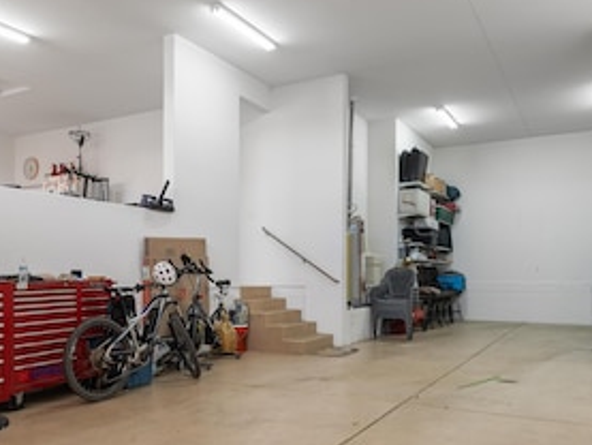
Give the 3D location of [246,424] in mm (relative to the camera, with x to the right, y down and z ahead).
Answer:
(-323, 1353, 3295)

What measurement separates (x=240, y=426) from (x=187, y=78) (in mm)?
4285

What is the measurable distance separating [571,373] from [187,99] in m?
5.09

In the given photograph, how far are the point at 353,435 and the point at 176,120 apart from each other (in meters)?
4.12

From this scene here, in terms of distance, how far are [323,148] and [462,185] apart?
16.3 feet

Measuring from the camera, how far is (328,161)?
718 cm

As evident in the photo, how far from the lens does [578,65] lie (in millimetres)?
7075

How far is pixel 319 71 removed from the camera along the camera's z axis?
734 centimetres

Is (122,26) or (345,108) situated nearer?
(122,26)

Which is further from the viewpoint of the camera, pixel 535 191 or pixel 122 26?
pixel 535 191

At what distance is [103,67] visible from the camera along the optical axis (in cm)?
718

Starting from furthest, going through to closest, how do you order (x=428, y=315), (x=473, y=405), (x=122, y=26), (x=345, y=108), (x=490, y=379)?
(x=428, y=315) > (x=345, y=108) > (x=122, y=26) > (x=490, y=379) > (x=473, y=405)

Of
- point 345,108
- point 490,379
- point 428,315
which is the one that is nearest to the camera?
point 490,379

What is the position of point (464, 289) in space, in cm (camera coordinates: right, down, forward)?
(356, 147, 1070)

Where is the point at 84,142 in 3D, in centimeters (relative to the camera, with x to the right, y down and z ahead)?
(-394, -143, 981)

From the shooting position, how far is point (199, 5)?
5544 millimetres

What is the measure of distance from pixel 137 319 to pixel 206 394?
88 cm

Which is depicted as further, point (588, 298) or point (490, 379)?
point (588, 298)

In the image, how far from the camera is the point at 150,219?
5.73 m

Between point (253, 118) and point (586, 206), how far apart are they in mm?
6578

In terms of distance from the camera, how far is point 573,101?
846 cm

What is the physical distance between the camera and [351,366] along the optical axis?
5.47 meters

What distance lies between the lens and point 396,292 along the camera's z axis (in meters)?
7.98
